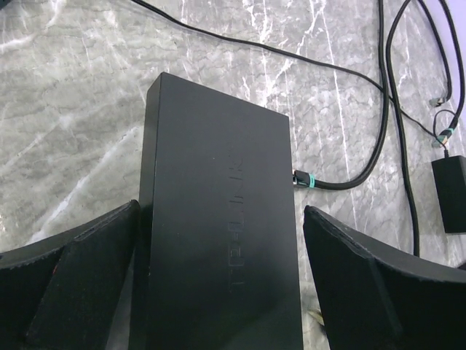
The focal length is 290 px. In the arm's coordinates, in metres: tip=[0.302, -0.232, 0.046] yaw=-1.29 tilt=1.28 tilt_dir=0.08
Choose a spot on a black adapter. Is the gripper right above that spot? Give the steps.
Black adapter: pixel (448, 169)
Where the gripper would land: (212, 213)
Gap right in the picture ≈ 0.381 m
Gap up in the picture ≈ 0.113 m
Picture right, in the arm's axes = (cos(yaw), sin(yaw)) = (cos(-1.29), sin(-1.29)) = (0.277, -0.961)
Picture up, in the arm's axes = (-sin(yaw), cos(yaw)) = (0.961, 0.277)
Move = gap right × picture right + gap up × picture up = 0.381 × (0.277, -0.961) + 0.113 × (0.961, 0.277) = (0.214, -0.335) m
Target = tip + move = (0.302, -0.232) + (0.214, -0.335) = (0.516, -0.567) m
Distance to move = √(0.214² + (-0.335)²) = 0.398 m
Lined up (within 0.02 m)? 0.398 ≥ 0.02, so no
